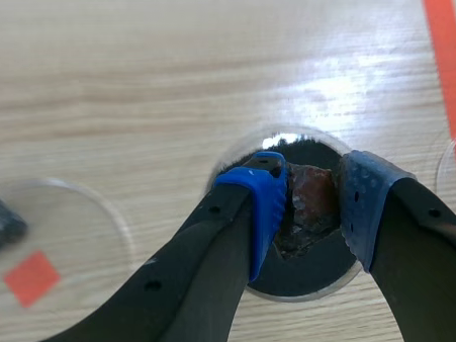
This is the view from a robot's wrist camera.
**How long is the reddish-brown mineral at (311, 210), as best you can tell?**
33 mm

